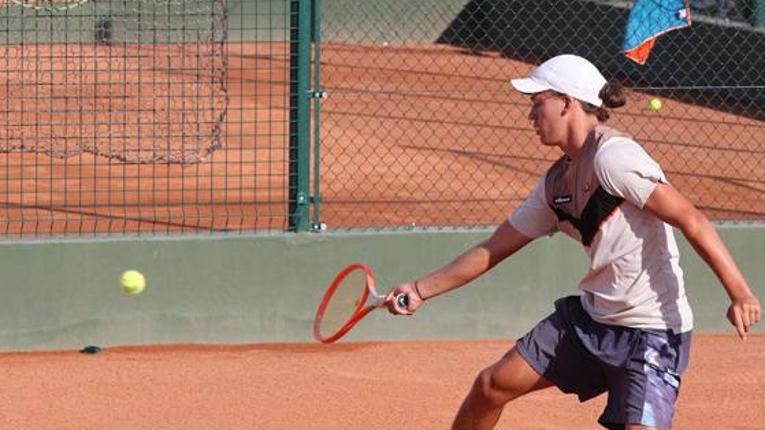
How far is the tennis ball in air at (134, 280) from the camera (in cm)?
1943.7
